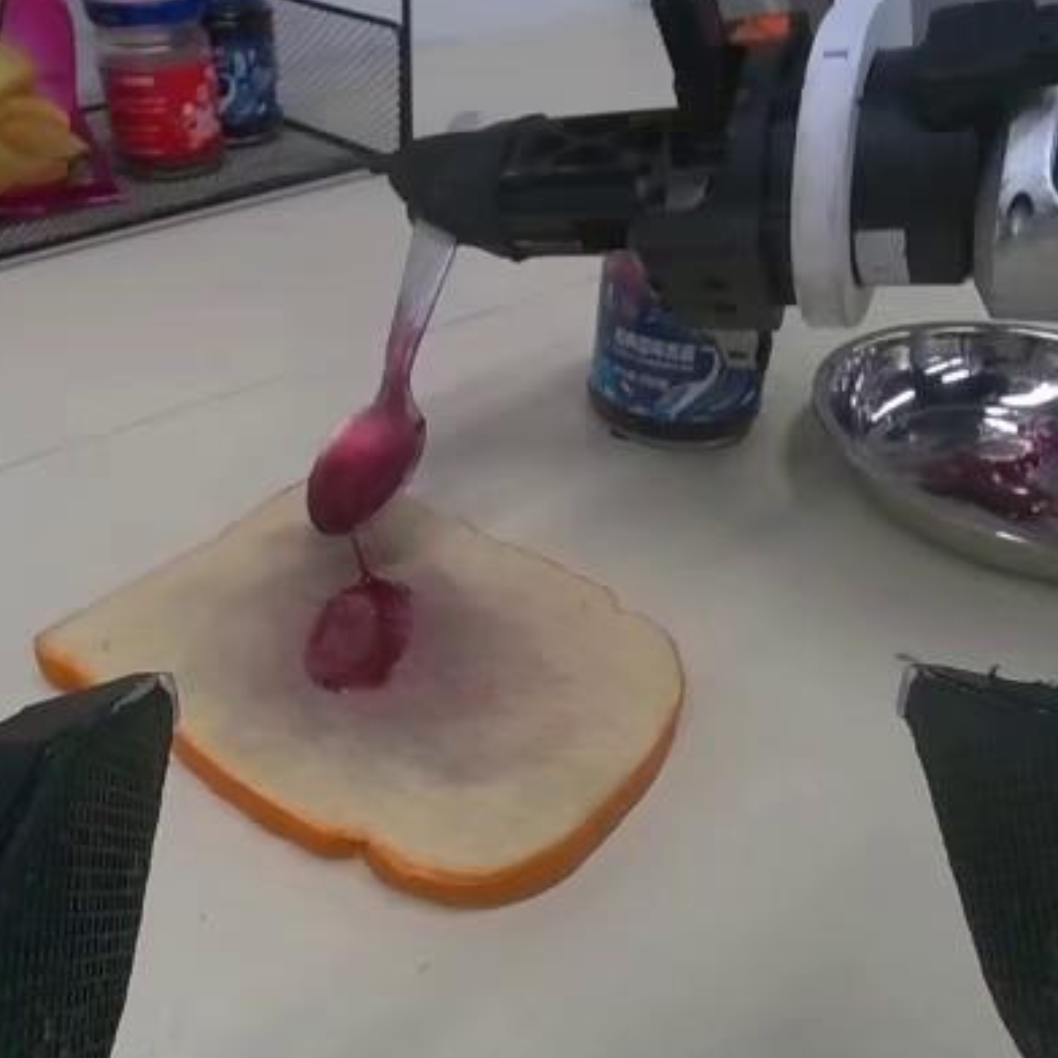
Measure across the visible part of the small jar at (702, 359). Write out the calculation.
Physical size ≈ 5.4 cm
Opposite edges: (596, 341), (766, 370)
Size in the image = √((766 - 596)² + (370 - 341)²) = 172 px
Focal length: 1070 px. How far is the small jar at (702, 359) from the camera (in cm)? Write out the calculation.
Distance from the camera = focal length · physical size / size in the image = 1070 · 5.4 / 172 = 33.6 cm
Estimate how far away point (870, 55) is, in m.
0.21
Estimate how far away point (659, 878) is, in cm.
21.8
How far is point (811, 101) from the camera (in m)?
0.21
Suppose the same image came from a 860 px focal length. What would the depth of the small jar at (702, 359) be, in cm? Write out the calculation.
Distance from the camera = focal length · physical size / size in the image = 860 · 5.4 / 172 = 27.0 cm
